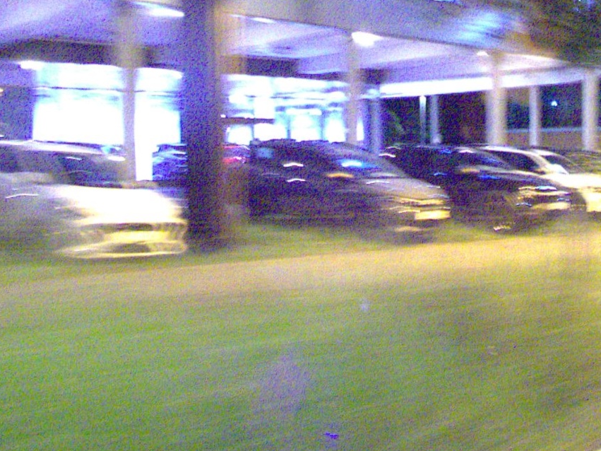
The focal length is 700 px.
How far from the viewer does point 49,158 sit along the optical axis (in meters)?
9.40

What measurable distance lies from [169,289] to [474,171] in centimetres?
835

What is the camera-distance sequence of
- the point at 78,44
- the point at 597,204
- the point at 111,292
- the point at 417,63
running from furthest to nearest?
the point at 417,63 > the point at 78,44 > the point at 597,204 > the point at 111,292

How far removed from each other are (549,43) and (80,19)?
52.4 ft

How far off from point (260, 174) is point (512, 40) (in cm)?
823

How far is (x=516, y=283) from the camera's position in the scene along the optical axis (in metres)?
6.45

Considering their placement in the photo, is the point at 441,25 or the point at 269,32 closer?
the point at 441,25

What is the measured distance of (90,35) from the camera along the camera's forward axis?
21.3m

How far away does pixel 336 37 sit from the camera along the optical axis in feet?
72.5

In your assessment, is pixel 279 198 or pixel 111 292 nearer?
pixel 111 292

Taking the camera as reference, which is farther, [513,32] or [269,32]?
[269,32]

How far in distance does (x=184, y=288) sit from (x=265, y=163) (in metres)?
6.51

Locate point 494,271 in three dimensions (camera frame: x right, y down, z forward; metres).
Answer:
(1.71, 0.39, 6.11)

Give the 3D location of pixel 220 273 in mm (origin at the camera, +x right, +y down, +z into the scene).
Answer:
(-943, 549, 8573)

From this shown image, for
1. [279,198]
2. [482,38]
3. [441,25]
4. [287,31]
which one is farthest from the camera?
[287,31]

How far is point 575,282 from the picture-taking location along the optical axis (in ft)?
19.4

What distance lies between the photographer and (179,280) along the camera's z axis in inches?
316

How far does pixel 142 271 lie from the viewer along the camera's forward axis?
8468 millimetres

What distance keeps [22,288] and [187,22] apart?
5.42 m

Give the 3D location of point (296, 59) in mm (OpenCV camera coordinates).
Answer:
(-120, -6212, 27049)

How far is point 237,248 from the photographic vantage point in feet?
34.9

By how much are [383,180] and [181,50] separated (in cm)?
395

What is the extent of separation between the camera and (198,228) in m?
11.5
